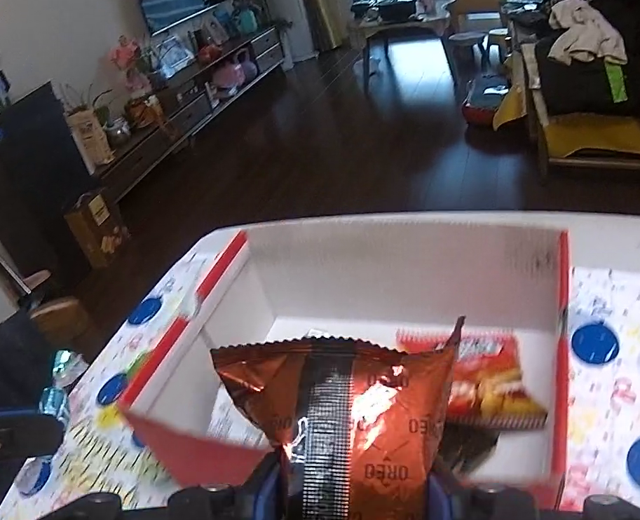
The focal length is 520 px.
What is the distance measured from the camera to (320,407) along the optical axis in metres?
0.13

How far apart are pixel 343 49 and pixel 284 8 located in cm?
67.9

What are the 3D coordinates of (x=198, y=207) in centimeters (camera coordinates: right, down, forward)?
(-61.2, -27.6, 258.7)

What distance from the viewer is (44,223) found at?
2.16 metres

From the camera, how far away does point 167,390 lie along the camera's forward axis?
36.8cm

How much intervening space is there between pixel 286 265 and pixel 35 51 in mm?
2715

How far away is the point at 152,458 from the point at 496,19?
450.8 cm

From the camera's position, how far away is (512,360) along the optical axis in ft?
1.21

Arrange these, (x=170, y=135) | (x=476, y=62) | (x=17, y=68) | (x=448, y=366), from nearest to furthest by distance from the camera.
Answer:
(x=448, y=366), (x=17, y=68), (x=170, y=135), (x=476, y=62)

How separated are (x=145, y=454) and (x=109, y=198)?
2.21 meters

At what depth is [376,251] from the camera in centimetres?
43.8

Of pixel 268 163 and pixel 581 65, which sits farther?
pixel 268 163

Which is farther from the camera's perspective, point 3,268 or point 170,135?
point 170,135

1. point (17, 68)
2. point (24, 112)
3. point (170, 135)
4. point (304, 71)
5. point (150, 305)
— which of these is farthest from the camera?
point (304, 71)

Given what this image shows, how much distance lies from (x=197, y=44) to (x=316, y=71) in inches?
40.90

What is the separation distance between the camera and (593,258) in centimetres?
48.3

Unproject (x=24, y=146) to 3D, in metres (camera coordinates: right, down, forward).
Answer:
(-1.312, -0.550, 2.033)

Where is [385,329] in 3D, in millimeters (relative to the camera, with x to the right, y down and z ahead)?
(60, 63, 473)

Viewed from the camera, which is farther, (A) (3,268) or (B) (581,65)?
(A) (3,268)

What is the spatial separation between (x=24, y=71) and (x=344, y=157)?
1790 mm

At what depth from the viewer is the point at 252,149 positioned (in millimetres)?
3050

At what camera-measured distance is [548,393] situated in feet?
1.20

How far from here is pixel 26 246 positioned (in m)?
2.23
